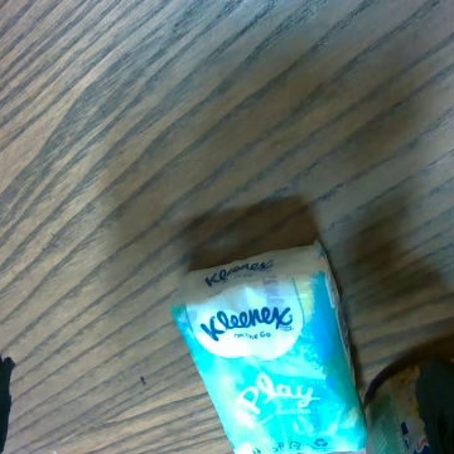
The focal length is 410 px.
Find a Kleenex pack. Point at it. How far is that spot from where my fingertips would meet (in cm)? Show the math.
Where the fingertips would meet: pixel (222, 375), depth ≈ 9.5 cm
Kleenex pack: pixel (259, 319), depth ≈ 12.9 cm
Forward = object depth − fingertip depth = 12.9 − 9.5 = 3.4 cm
Right of the fingertips ≈ 1.1 cm
Down from the fingertips ≈ -0.5 cm
Distance = √(forward² + right² + down²) = √(3.4² + 1.1² + (-0.5)²) = 3.6 cm
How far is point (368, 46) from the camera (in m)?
0.120
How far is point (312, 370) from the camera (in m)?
0.133
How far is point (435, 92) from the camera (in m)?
0.121
